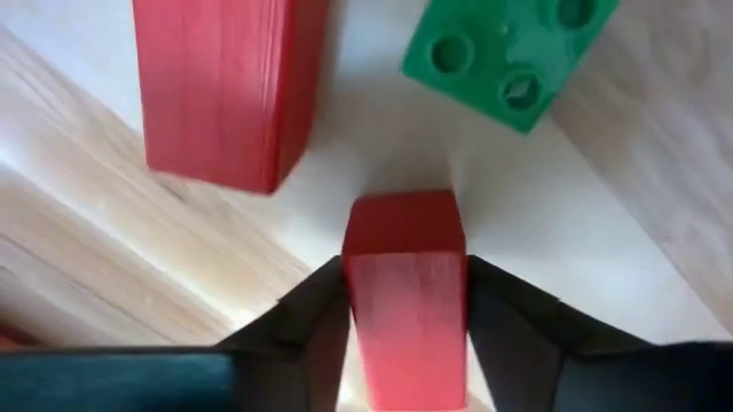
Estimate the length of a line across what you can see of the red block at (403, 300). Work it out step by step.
True size ≈ 2.8 cm
Edge pixels: (352, 300), (465, 300)
Apparent size = 465 - 352 = 113 px
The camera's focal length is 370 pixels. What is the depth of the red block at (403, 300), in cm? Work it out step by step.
Distance = focal length × true size / apparent size = 370 × 2.8 / 113 = 9.2 cm
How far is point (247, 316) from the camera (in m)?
0.145
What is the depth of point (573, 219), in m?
0.113
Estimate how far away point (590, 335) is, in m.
0.061
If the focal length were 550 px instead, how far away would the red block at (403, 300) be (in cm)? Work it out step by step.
Distance = focal length × true size / apparent size = 550 × 2.8 / 113 = 13.6 cm
